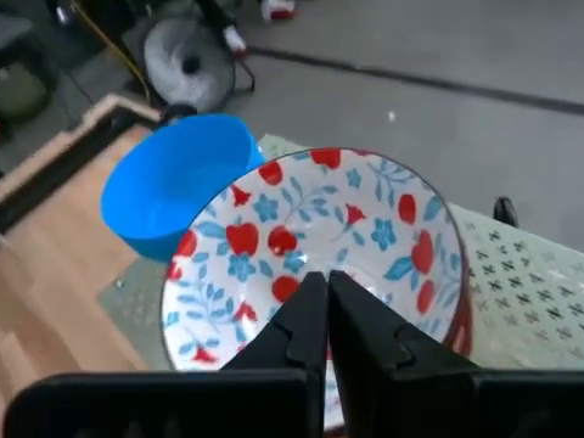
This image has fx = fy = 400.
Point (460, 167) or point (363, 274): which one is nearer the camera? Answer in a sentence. Looking at point (460, 167) and point (363, 274), what sits nearer the lens is point (363, 274).
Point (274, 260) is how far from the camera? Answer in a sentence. The distance from the camera to point (274, 260) is 0.7 feet.
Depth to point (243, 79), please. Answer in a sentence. The estimated depth of point (243, 79) from the camera is 8.1 feet.
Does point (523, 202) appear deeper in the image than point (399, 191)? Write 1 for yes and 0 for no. 1
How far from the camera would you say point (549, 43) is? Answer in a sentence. The range from the camera to point (549, 43) is 5.9 feet.
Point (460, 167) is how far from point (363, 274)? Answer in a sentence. Taking depth into account, point (363, 274) and point (460, 167) are 4.7 feet apart.
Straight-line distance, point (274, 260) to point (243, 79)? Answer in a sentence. A straight line from point (274, 260) to point (243, 79) would be 8.1 feet long.
